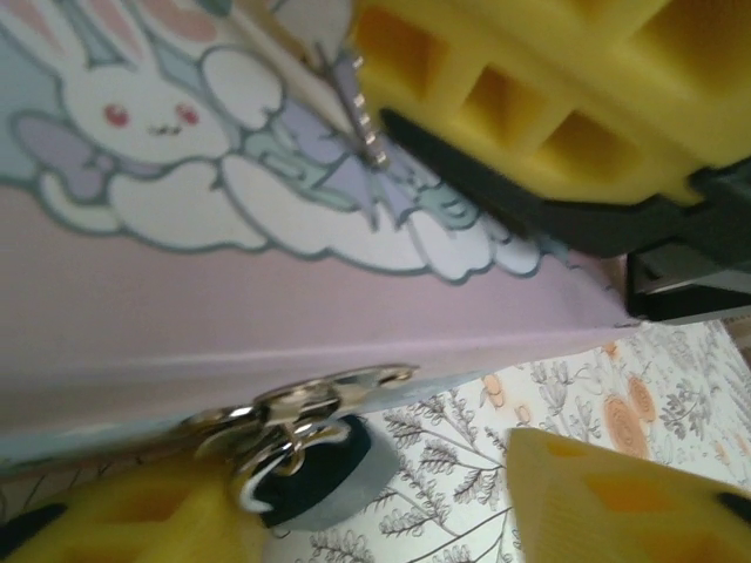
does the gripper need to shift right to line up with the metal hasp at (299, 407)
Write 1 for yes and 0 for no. 0
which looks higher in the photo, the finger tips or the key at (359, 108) the key at (359, 108)
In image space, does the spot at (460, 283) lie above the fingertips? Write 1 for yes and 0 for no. 1
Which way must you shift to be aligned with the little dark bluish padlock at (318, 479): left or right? left
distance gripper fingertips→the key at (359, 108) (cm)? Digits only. 6.7
